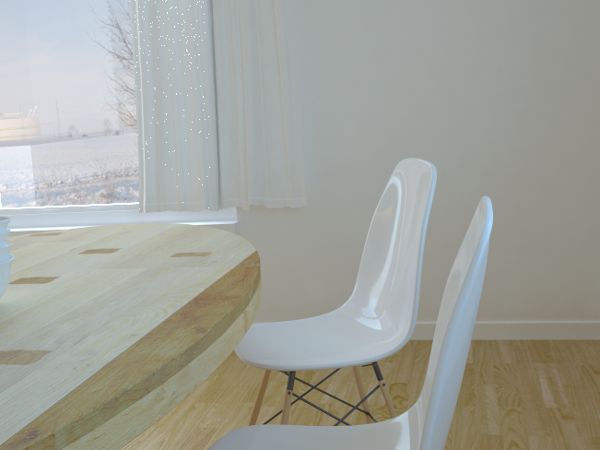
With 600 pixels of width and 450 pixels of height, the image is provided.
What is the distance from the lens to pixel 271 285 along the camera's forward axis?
3711mm

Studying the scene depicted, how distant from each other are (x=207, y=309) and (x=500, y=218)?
7.66 ft

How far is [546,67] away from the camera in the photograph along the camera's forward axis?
10.9 ft

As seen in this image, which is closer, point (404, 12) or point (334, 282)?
point (404, 12)

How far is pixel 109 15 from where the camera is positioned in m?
3.76

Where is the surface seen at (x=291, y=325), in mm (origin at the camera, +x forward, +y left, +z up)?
(2211, 23, -267)

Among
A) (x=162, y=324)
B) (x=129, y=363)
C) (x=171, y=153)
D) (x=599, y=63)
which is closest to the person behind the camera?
(x=129, y=363)

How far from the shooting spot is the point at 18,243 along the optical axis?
2.22 meters

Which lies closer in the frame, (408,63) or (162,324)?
(162,324)

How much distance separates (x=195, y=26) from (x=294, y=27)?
1.41 feet

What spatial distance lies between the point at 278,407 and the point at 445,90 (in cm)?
148

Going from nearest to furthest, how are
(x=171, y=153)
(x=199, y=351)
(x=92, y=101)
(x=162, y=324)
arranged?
(x=199, y=351)
(x=162, y=324)
(x=171, y=153)
(x=92, y=101)

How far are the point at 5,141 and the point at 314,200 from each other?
1586 mm

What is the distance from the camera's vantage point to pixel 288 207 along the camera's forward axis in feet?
11.7

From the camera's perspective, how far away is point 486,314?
11.6ft

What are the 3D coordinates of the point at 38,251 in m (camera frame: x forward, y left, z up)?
(2.07, 0.67, -0.07)

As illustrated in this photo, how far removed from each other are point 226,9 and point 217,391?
1.60m

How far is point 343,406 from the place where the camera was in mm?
2892

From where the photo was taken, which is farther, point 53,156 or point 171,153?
point 53,156

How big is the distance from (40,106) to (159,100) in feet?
2.37

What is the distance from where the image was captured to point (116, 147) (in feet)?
12.6

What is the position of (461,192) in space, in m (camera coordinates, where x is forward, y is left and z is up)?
(3.48, -0.68, 0.14)

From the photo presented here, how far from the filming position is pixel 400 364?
130 inches
